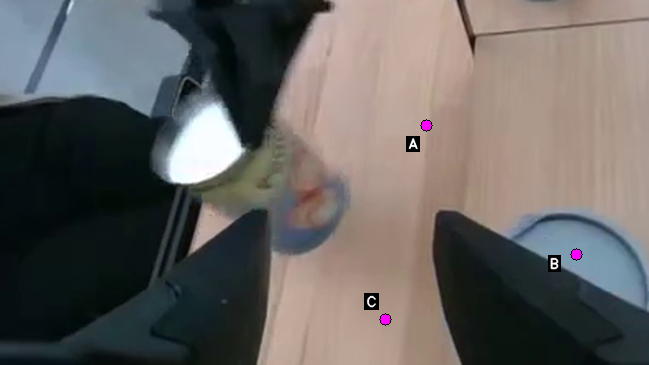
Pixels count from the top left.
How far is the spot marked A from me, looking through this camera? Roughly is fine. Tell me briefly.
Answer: The spot marked A has a depth from the camera of 40 centimetres.
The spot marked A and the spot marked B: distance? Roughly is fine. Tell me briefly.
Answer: The spot marked A and the spot marked B are 18 centimetres apart.
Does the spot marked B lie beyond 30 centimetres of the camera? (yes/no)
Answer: no
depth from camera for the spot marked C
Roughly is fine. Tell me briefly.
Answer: The spot marked C is at a depth of 36 centimetres.
